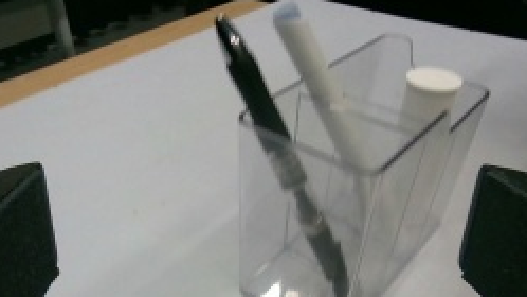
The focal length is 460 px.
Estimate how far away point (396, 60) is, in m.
0.25
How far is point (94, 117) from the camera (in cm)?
39.5
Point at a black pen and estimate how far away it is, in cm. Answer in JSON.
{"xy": [244, 71], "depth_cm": 17.7}
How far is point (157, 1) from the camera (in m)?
2.62
